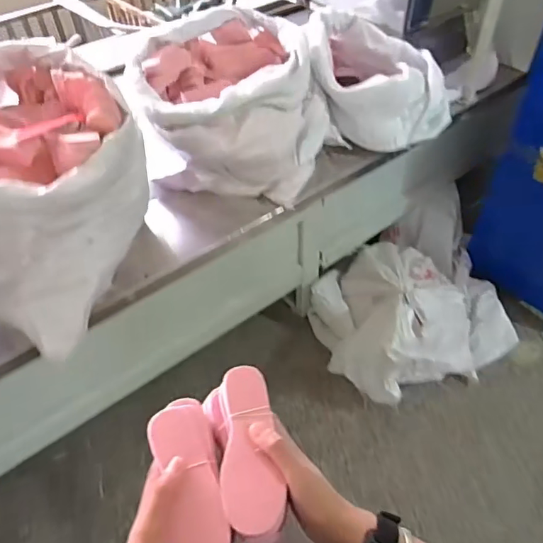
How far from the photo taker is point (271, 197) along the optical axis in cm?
120.7

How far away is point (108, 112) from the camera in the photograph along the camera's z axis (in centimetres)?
81.6

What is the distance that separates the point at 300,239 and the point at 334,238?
189mm

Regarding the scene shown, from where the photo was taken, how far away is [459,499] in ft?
4.935

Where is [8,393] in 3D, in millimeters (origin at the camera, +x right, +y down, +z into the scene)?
(-771, 357, 1382)

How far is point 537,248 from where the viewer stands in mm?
1784

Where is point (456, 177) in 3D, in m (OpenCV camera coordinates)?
(0.887, -0.450, 2.253)

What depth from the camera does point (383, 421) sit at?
1.651 m

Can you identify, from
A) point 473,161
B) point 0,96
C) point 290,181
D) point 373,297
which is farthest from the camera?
point 473,161

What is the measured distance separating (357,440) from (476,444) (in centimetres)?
41.4

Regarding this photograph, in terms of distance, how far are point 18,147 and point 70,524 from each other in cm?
115.5

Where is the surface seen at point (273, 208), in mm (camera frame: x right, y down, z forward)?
(5, -165, 1237)

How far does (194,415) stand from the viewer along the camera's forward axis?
459mm

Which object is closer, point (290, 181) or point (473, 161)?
point (290, 181)

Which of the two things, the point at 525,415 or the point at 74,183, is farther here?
the point at 525,415

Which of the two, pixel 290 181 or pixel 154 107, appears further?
pixel 290 181

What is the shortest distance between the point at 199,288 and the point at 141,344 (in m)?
0.271

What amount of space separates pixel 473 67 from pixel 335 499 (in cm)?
144.5

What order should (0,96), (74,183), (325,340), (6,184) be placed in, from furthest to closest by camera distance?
(325,340) > (0,96) > (74,183) > (6,184)

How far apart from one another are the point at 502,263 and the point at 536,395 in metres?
0.528

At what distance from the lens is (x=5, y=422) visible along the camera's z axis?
1.415 m

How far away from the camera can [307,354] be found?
5.808 feet

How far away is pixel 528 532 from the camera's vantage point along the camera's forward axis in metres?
1.447
